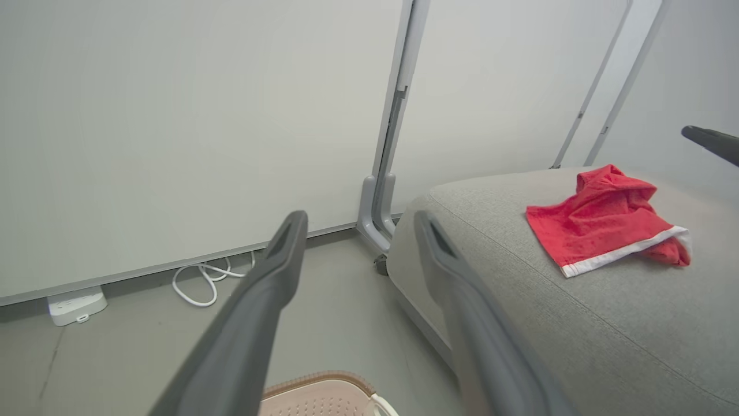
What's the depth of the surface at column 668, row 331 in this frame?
30.6 cm
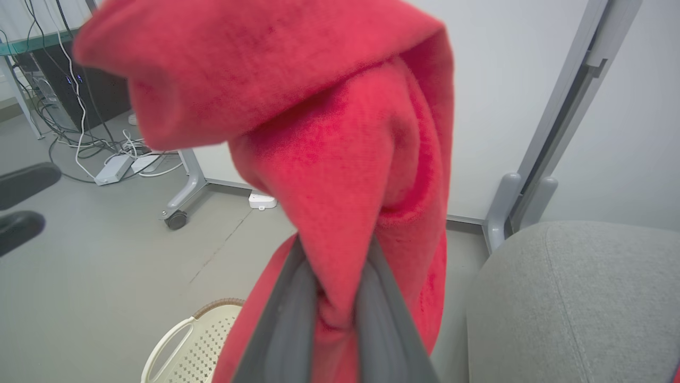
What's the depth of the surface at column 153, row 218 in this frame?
88.1 cm
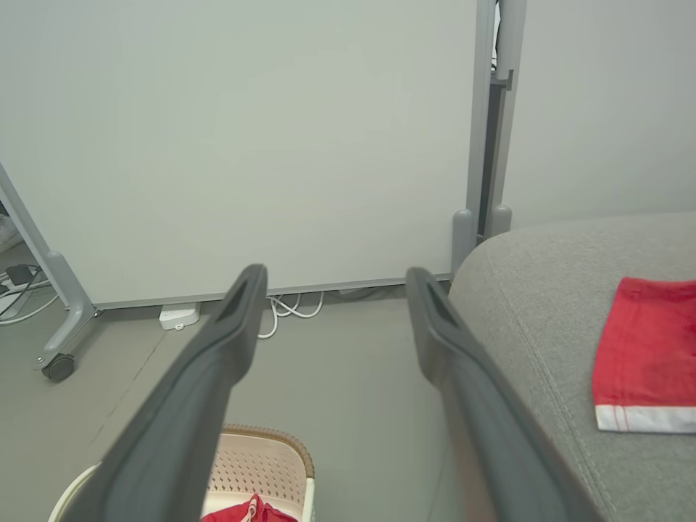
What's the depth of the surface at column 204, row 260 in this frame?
82.7 cm
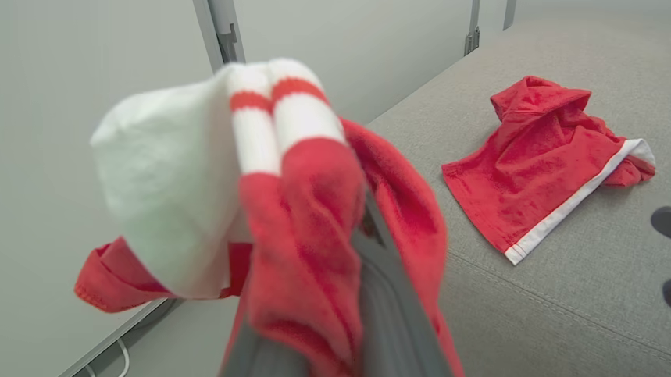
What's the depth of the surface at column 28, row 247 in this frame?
54.1 cm
